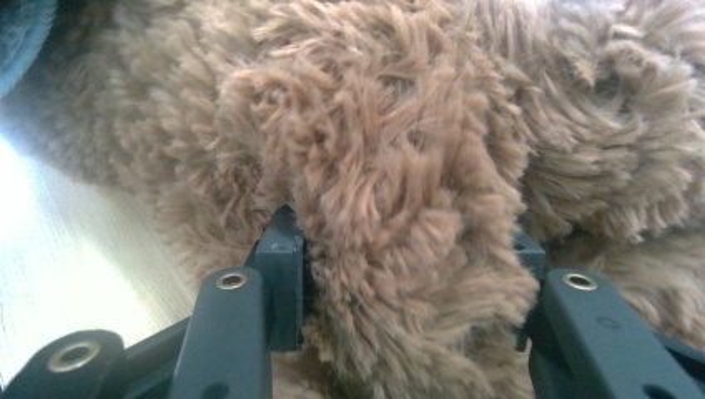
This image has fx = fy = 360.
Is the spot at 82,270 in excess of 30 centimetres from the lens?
No.
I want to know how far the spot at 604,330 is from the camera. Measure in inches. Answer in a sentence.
Relative to the camera, the spot at 604,330 sits at a depth of 2.4 inches.
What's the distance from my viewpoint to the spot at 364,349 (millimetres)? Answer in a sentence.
Along the camera's viewing axis, the spot at 364,349 is 76 millimetres out.
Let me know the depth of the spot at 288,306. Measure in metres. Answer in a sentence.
Along the camera's viewing axis, the spot at 288,306 is 0.078 metres out.
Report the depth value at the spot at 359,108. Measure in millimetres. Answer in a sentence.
The depth of the spot at 359,108 is 78 millimetres.
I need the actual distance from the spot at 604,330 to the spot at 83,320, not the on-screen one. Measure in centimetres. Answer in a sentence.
The distance separating the spot at 604,330 and the spot at 83,320 is roughly 16.6 centimetres.
